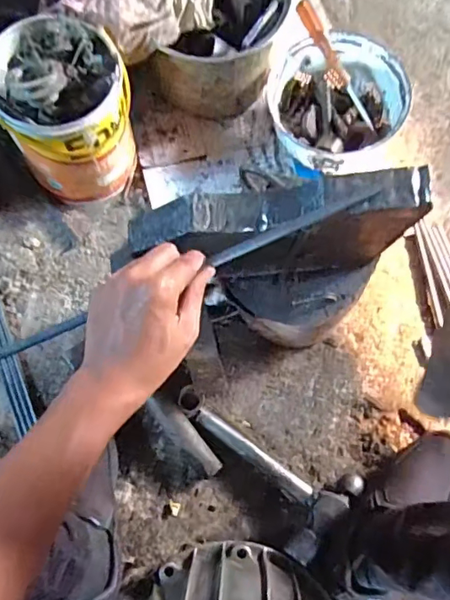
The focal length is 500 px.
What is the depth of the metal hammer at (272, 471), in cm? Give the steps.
Edge pixels: (179, 394), (349, 509)
Real size across the line of sight ≈ 28.6 cm
Size in pixels = √((349 - 179)² + (509 - 394)²) = 205 px
Depth = focal length × real size / size in pixels = 500 × 28.6 / 205 = 69.8 cm
